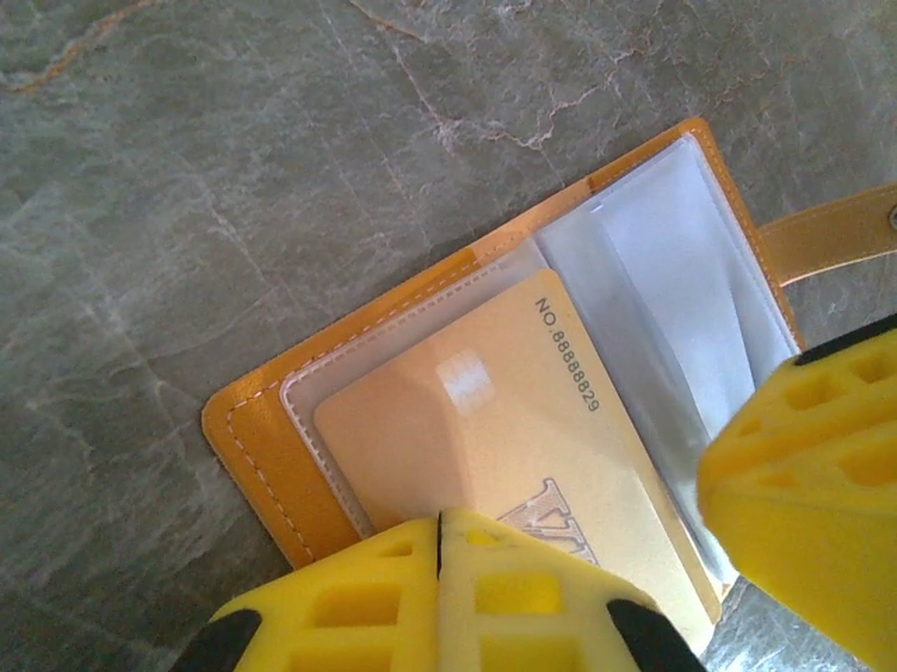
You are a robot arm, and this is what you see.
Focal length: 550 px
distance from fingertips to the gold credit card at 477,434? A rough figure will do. About 19 mm
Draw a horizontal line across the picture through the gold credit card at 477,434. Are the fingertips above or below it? Below
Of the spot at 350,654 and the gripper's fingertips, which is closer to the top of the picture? The gripper's fingertips
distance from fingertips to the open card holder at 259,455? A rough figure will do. About 35 mm
